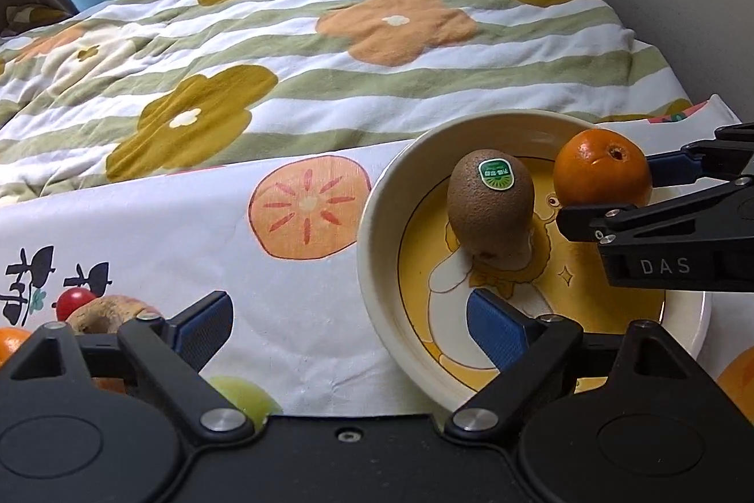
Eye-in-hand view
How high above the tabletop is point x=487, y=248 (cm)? around 2.3 centimeters
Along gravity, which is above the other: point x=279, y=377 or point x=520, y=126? point x=520, y=126
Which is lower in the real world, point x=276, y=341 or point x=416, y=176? point x=276, y=341
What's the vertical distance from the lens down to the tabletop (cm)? around 21.2 centimeters
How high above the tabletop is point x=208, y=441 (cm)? around 14.7 centimeters
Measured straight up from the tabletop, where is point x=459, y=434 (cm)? around 14.2 centimeters
